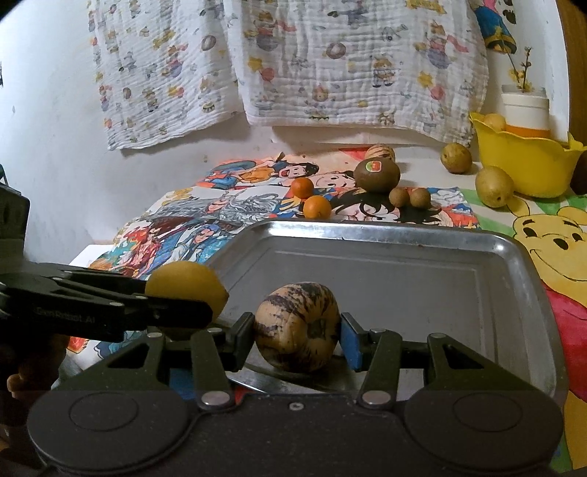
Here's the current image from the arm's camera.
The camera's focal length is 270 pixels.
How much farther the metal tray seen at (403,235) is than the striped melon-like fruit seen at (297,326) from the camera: 137 mm.
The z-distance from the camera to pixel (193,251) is 320 mm.
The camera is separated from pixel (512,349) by 130 mm.
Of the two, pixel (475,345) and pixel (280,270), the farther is pixel (280,270).
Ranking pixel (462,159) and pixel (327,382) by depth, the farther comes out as pixel (462,159).
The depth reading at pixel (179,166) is 664 mm.
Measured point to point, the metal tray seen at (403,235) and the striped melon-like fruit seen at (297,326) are 180 mm apart.
